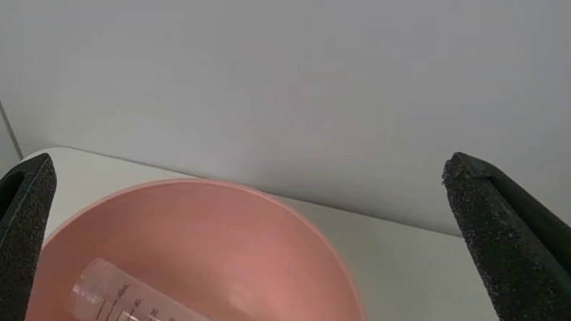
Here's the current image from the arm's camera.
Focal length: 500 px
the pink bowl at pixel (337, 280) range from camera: 9.1 inches
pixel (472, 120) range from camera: 11.0 inches
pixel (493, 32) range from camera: 9.6 inches
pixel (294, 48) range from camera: 10.5 inches
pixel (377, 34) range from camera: 10.0 inches
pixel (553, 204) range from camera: 12.2 inches
